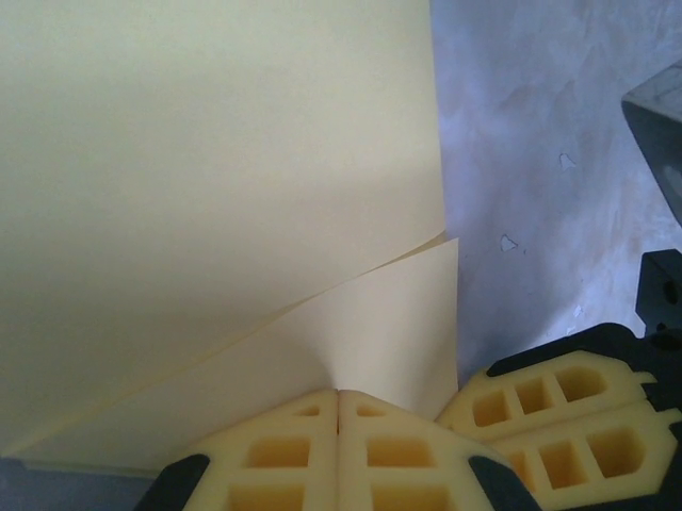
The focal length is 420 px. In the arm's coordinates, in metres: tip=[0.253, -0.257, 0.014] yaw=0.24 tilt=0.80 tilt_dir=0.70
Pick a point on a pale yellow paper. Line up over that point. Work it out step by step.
Pale yellow paper: pixel (214, 160)
Where the gripper would land: (332, 409)
Gap right in the picture ≈ -0.027 m
Gap up in the picture ≈ 0.053 m
Picture right, in the arm's axes = (cos(yaw), sin(yaw)) = (cos(0.24), sin(0.24)) = (0.971, 0.238)
Picture up, in the arm's axes = (-sin(yaw), cos(yaw)) = (-0.238, 0.971)
Move = gap right × picture right + gap up × picture up = -0.027 × (0.971, 0.238) + 0.053 × (-0.238, 0.971) = (-0.039, 0.045) m
Goal = tip + move = (0.253, -0.257) + (-0.039, 0.045) = (0.214, -0.212) m
Length of the move = √((-0.039)² + 0.045²) = 0.060 m
Lined up to begin with (within 0.02 m)? 0.060 ≥ 0.02, so no
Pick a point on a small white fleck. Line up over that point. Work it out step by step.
Small white fleck: pixel (567, 164)
Where the gripper would land: (332, 409)
Gap right in the picture ≈ 0.123 m
Gap up in the picture ≈ 0.061 m
Picture right, in the arm's axes = (cos(yaw), sin(yaw)) = (cos(0.24), sin(0.24)) = (0.971, 0.238)
Picture up, in the arm's axes = (-sin(yaw), cos(yaw)) = (-0.238, 0.971)
Move = gap right × picture right + gap up × picture up = 0.123 × (0.971, 0.238) + 0.061 × (-0.238, 0.971) = (0.105, 0.089) m
Goal = tip + move = (0.253, -0.257) + (0.105, 0.089) = (0.358, -0.168) m
Length of the move = √(0.105² + 0.089²) = 0.138 m
Lined up to begin with (within 0.02 m)? 0.138 ≥ 0.02, so no
